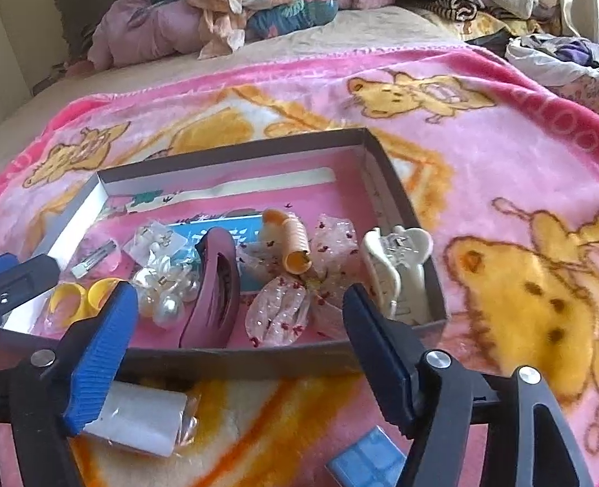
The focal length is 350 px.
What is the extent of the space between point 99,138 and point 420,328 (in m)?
0.591

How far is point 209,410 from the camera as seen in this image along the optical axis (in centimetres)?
18.0

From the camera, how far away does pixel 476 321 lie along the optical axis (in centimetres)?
19.1

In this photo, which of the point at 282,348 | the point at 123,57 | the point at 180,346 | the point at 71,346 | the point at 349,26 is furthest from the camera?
the point at 123,57

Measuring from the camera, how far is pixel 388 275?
18.3 cm

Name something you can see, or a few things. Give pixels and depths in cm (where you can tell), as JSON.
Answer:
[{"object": "clear packet", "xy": [136, 417]}, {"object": "pink blanket", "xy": [524, 146], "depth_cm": 31.9}]

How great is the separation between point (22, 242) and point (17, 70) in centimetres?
283.3

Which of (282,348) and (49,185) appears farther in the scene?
(49,185)

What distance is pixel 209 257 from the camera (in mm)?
218

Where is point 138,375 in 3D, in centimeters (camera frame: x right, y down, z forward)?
(-9.5, 8.5, 18.8)

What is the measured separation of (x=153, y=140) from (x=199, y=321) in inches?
14.83

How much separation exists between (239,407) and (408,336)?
0.128m

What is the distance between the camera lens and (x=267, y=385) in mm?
188

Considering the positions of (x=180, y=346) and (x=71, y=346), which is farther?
(x=180, y=346)

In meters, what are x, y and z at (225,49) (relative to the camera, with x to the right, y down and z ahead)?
(-0.215, -0.601, 0.942)

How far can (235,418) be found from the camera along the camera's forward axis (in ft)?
0.580

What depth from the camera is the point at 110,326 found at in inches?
3.46

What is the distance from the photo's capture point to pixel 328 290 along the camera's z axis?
199 millimetres
